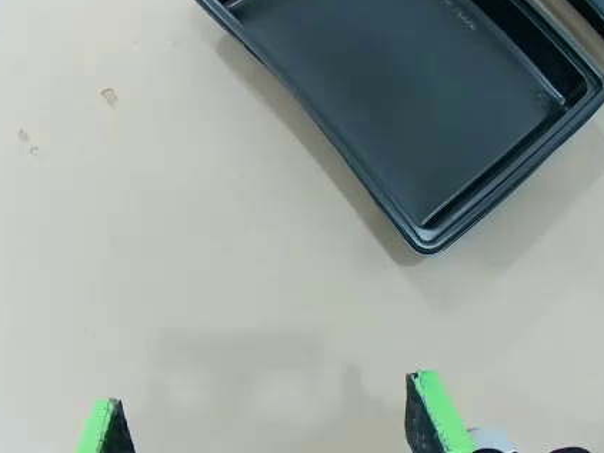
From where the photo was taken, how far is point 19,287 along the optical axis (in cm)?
25.6

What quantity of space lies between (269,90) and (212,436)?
0.18 meters

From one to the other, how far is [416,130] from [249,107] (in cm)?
8.8

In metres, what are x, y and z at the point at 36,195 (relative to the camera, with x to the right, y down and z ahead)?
(-0.149, -0.019, 0.265)

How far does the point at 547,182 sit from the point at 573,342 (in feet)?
0.28

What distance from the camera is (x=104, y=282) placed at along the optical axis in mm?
255

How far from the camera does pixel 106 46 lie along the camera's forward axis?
279 mm

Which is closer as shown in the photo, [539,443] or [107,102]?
[539,443]

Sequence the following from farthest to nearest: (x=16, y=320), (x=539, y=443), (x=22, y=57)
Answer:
(x=22, y=57) > (x=16, y=320) > (x=539, y=443)

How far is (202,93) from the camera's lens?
27.0 cm

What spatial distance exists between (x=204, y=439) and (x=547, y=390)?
176 mm

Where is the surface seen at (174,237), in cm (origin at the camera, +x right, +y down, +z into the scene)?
(-6.4, 0.6, 25.7)

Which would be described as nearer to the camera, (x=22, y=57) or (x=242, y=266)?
(x=242, y=266)

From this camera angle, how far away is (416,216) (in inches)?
9.86

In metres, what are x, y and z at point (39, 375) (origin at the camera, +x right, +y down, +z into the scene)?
(-0.142, 0.080, 0.247)

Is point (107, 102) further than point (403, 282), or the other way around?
point (107, 102)

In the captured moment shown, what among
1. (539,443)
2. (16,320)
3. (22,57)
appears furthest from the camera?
(22,57)

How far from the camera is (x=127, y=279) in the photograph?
10.03 inches

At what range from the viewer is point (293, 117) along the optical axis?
26.6 cm

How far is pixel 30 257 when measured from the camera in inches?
10.19

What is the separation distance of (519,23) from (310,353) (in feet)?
0.68

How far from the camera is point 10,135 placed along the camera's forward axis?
10.72 inches

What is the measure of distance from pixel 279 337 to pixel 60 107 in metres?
0.18
